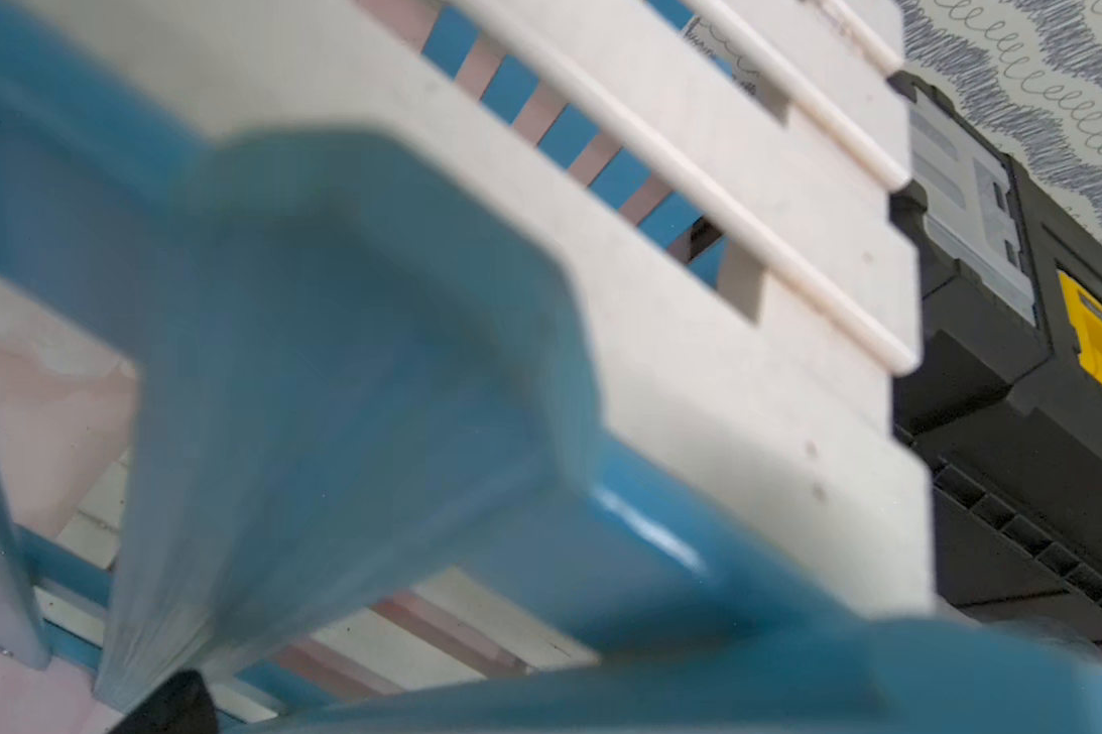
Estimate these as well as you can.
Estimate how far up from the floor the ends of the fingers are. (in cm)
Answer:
22.4
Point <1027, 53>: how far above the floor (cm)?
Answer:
21.6
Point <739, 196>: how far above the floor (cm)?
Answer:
28.1
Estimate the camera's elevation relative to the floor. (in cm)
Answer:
31.7
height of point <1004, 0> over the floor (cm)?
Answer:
22.8
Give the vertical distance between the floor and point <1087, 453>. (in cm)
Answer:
16.6
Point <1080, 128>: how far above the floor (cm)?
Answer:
20.4
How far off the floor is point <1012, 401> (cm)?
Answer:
16.5
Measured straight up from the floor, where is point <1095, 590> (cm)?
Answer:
10.6
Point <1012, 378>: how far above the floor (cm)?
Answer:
17.2
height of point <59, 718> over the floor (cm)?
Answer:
0.0
